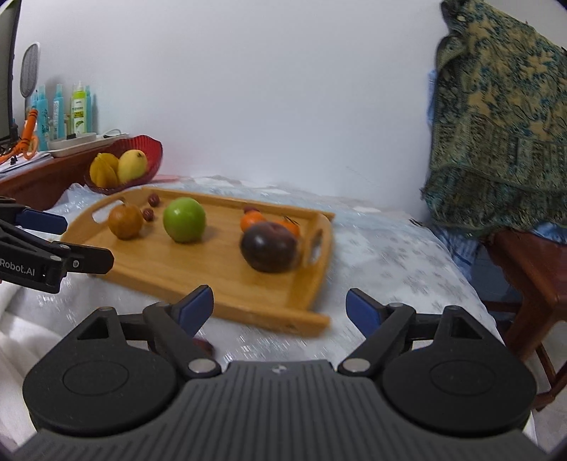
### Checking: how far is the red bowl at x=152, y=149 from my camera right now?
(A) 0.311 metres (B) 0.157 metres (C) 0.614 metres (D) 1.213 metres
(C)

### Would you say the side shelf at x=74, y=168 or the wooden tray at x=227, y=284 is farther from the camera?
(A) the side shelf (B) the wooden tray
(A)

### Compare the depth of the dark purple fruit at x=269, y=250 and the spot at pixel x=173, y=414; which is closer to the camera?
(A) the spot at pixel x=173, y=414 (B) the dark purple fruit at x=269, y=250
(A)

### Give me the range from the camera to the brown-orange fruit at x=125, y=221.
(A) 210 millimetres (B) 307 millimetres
(B)

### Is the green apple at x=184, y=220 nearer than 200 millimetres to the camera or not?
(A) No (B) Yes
(A)

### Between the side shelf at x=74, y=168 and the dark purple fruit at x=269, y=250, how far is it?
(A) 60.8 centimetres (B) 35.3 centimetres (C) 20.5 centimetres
(A)

